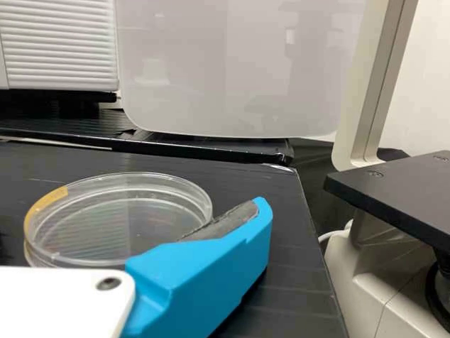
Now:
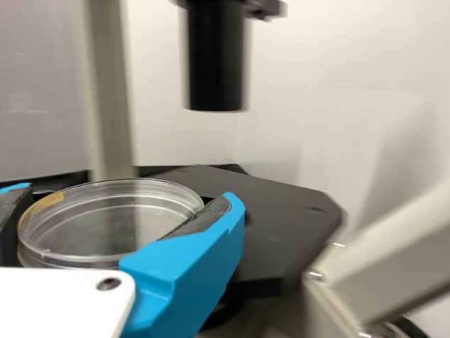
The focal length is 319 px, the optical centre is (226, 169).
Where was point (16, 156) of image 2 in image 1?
[246, 114]
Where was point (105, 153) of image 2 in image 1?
[360, 125]
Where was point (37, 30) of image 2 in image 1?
out of view
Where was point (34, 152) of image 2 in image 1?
[261, 112]
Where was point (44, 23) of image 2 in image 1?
out of view
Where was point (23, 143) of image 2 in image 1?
[255, 103]
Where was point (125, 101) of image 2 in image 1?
[398, 69]
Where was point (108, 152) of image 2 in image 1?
[364, 124]
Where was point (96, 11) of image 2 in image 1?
out of view
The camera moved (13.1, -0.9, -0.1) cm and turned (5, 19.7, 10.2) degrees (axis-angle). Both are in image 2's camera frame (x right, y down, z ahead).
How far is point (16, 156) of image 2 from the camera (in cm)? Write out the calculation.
Match in image 1: (246, 114)
Lens distortion: small
With the camera's turn undone = (246, 114) rotated by (-5, -19.7, -10.2) degrees = (127, 148)
Shift in x = 127 - 16 = 111 px
Pixels from centre = 127 - 226 = -99 px
Depth = (focal length * move right - pixels from centre * move ahead) / shift = (319 * 13.1 - (-99) * (-0.1)) / 111 = (4178.9 - 9.9) / 111 = 4169 / 111 = 37.6 cm
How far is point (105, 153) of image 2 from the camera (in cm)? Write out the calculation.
Match in image 1: (360, 125)
Lens distortion: small
With the camera's turn undone = (360, 125) rotated by (-5, -19.7, -10.2) degrees = (236, 144)
Shift in x = 236 - 105 = 131 px
Pixels from centre = 236 - 226 = 10 px
Depth = (focal length * move right - pixels from centre * move ahead) / shift = (319 * 13.1 - 10 * (-0.1)) / 131 = (4178.9 - (-1)) / 131 = 4179.9 / 131 = 31.9 cm
